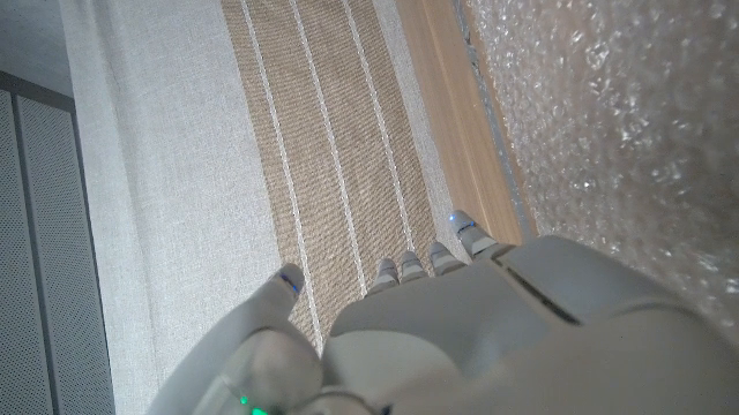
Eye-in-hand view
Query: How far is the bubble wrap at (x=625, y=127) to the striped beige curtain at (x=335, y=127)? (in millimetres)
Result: approximately 477 mm
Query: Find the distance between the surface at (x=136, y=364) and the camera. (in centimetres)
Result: approximately 57.4 cm
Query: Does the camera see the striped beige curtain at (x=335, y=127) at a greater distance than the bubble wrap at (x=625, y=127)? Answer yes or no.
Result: yes
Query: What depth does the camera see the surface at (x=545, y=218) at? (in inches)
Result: approximately 7.2 in
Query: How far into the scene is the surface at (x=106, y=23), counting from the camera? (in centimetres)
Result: approximately 64.4 cm
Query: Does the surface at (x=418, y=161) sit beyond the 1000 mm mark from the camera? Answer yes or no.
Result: no
